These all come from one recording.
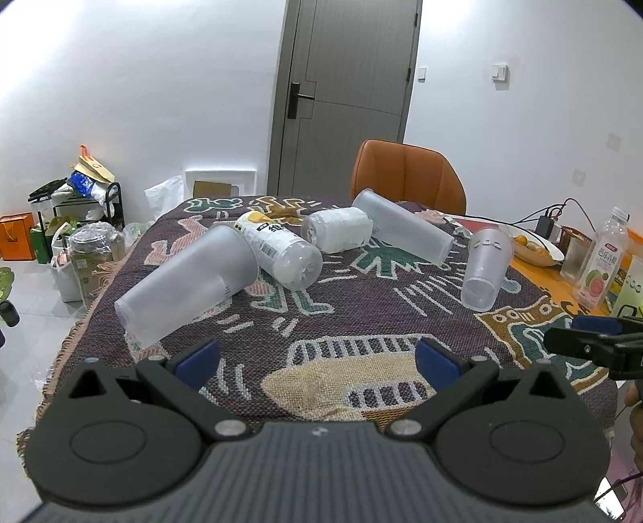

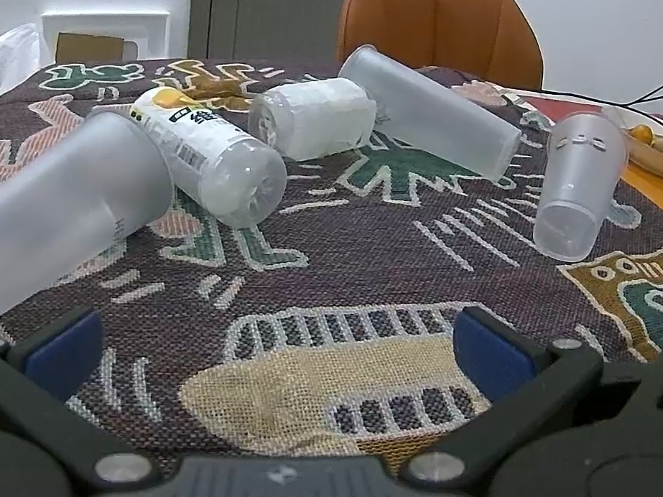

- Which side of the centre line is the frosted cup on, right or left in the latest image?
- left
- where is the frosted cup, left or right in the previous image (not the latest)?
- left
